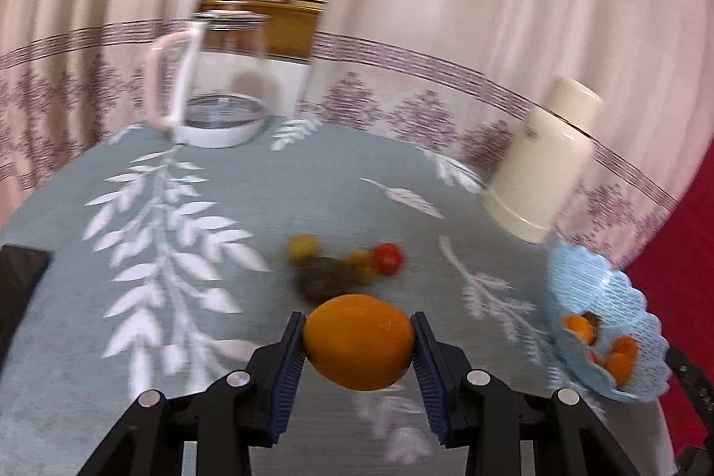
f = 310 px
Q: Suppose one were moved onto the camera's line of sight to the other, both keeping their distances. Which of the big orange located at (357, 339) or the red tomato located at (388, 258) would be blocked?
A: the red tomato
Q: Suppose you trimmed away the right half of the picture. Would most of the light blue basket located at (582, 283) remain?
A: no
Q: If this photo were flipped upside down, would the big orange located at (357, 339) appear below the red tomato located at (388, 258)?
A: no
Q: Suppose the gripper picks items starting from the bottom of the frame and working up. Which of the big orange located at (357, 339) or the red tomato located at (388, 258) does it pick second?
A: the red tomato
